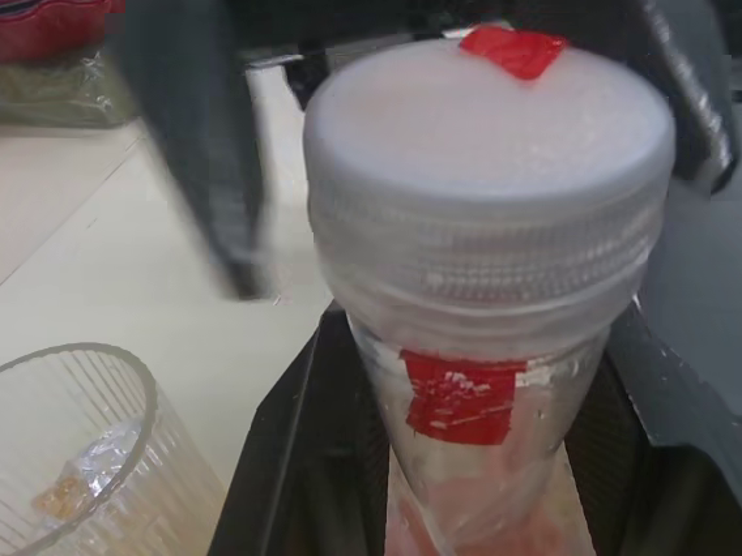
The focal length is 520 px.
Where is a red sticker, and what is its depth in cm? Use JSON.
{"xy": [463, 402], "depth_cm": 5.5}
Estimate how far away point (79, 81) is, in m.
0.44
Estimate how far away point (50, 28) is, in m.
0.42
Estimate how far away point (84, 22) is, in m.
0.43
